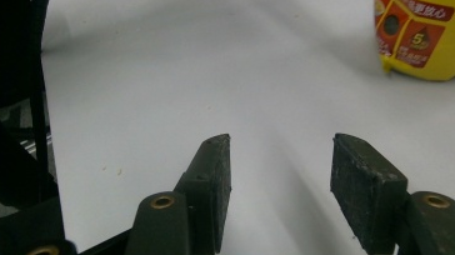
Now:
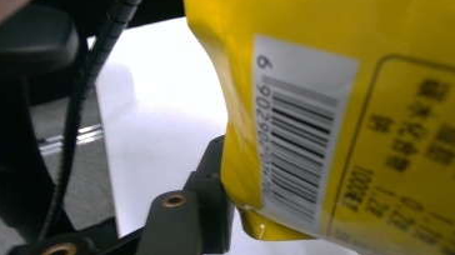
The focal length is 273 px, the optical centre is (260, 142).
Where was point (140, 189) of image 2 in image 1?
[82, 146]
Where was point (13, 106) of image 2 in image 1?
out of view
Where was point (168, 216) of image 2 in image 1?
on the gripper
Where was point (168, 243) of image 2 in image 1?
on the gripper
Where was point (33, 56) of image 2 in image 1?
out of view
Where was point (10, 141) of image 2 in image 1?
out of view
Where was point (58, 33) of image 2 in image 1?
out of view
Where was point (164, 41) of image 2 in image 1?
out of view
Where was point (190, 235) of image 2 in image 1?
on the gripper
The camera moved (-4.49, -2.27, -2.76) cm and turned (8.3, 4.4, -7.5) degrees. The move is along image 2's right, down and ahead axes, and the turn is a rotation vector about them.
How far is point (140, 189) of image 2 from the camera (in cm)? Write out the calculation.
Same point in image 1: (82, 146)
Lens distortion: small
With the camera's turn undone = (82, 146) rotated by (-8.3, -4.4, 7.5) degrees = (48, 161)
Parallax in x = 48 - 140 = -92 px
Pixels from centre = 48 - 260 = -212 px
Depth = (focal length · move right - pixels from centre · move ahead) / parallax = (273 · (-4.49) - (-212) · (-2.76)) / (-92) = (-1225.77 - 585.12) / (-92) = -1810.89 / (-92) = 19.7 cm
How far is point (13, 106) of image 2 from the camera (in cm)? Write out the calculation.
Same point in image 1: out of view, so can't triangulate
Depth by eye ≈ 22.0 cm
